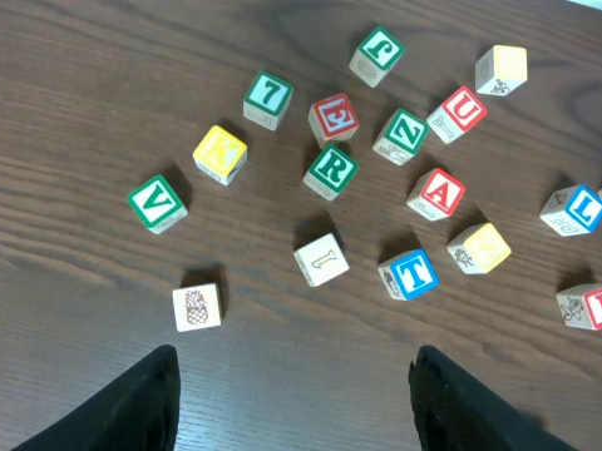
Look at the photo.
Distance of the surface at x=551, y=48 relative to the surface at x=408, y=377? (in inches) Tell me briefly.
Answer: That's roughly 13.2 inches.
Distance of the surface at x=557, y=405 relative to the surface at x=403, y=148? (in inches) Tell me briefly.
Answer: That's roughly 9.9 inches.
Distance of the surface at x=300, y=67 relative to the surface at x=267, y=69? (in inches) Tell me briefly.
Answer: That's roughly 1.1 inches.
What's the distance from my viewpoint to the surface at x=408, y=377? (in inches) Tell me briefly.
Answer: 12.9 inches from the camera.
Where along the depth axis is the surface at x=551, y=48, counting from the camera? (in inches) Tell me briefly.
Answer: That's 15.4 inches.
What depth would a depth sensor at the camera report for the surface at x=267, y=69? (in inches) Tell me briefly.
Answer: The surface at x=267, y=69 sits about 13.7 inches away.
